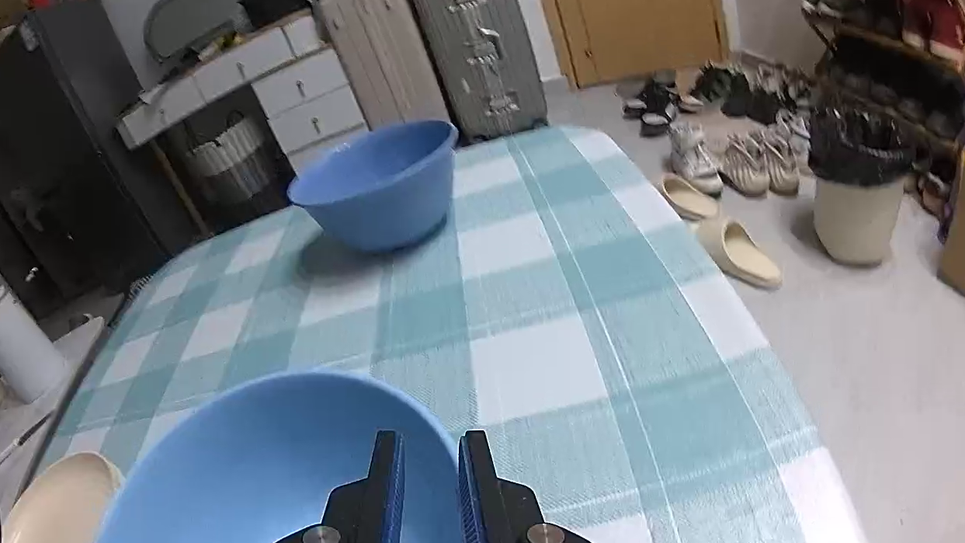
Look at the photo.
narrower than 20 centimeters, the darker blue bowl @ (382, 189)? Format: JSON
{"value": true}

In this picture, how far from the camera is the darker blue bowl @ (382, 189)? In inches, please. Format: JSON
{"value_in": 14.2}

